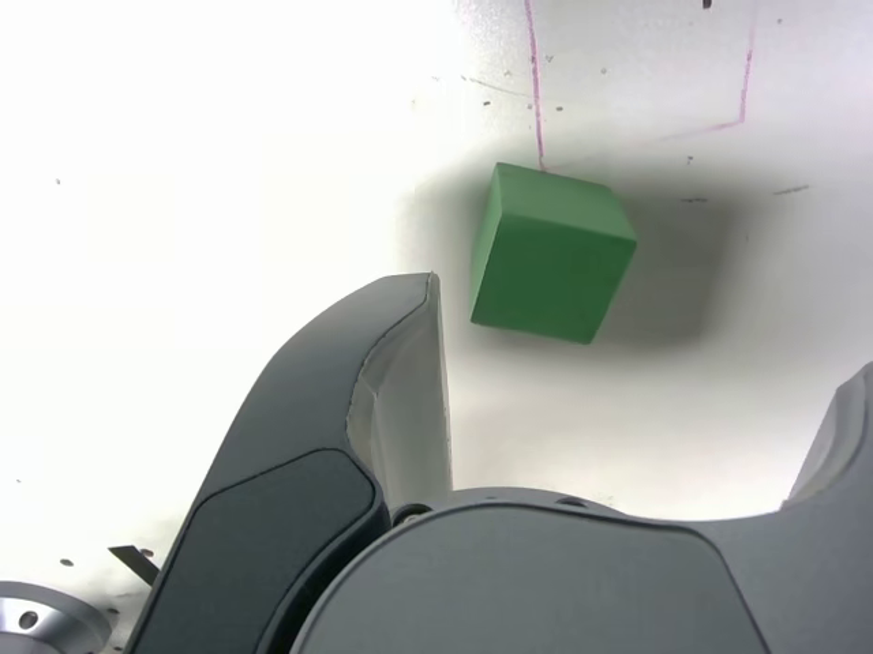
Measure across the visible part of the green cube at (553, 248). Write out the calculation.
Real size ~ 5.3 cm
Edge pixels: (534, 334), (570, 179)
Size in pixels = sqrt((570 - 534)**2 + (334 - 179)**2) = 159 px
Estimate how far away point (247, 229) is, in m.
0.197
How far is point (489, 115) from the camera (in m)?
0.169
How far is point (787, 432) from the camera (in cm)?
24.4
